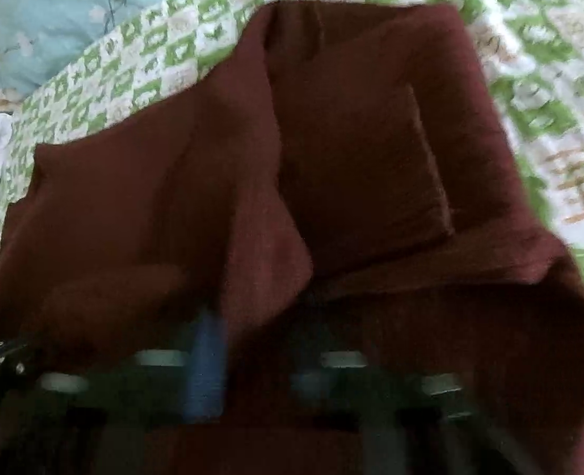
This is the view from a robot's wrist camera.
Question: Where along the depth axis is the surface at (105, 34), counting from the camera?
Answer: 34.6 cm.

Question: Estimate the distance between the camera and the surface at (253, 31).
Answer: 18.4 cm.

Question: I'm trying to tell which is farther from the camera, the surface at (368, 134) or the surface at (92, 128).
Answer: The surface at (92, 128).

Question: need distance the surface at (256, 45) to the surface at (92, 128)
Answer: 23.3 cm.

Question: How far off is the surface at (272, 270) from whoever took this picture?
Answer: 12.1 cm.

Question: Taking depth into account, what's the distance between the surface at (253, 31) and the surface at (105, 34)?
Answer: 33.1 cm.

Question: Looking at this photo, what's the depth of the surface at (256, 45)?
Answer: 18.2 cm.

